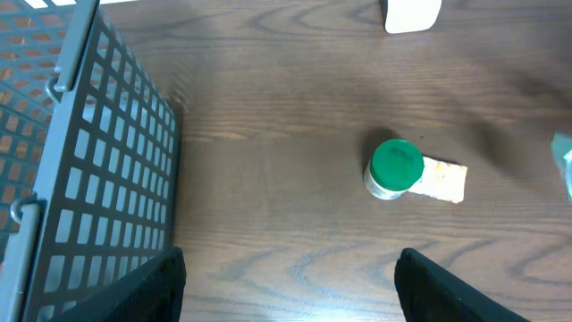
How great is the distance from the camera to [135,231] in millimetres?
336

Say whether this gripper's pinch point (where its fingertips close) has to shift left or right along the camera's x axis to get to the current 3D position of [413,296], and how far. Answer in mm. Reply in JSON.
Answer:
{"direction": "right", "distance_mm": 37}

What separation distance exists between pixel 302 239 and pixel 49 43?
42.3 cm

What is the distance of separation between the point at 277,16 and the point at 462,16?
0.347 meters

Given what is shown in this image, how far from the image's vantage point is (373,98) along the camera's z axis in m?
0.497

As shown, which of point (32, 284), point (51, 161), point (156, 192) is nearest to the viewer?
point (32, 284)

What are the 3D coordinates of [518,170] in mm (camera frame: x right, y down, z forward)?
(353, 14, 439)

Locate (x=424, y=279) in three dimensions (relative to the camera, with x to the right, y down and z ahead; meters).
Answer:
(0.036, 0.031, 0.076)

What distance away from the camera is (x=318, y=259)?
42.6cm

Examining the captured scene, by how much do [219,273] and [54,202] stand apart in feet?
0.895

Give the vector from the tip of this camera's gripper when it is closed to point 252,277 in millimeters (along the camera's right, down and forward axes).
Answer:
(-52, 138, 332)

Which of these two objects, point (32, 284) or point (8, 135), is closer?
point (32, 284)

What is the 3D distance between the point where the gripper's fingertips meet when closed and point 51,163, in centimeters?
21.1

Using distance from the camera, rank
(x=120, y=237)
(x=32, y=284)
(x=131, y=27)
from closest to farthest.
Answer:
1. (x=32, y=284)
2. (x=120, y=237)
3. (x=131, y=27)

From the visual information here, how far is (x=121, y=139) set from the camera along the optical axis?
1.023 ft

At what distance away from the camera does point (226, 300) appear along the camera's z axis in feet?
1.380

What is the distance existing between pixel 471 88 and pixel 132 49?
63.7 cm

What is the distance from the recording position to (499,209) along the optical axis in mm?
425

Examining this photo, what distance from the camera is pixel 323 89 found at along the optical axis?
1.676 ft

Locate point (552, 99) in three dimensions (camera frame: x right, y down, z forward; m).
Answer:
(0.431, -0.100, 0.468)

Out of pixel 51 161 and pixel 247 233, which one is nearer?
pixel 51 161

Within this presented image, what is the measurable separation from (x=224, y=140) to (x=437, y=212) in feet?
1.170

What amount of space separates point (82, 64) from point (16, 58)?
9.20 inches

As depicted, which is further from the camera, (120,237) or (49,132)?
(120,237)

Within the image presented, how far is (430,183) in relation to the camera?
1.448 feet

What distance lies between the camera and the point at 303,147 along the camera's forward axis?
1.581ft

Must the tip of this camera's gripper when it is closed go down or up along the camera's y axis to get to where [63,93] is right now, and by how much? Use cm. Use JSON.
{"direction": "up", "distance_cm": 8.8}
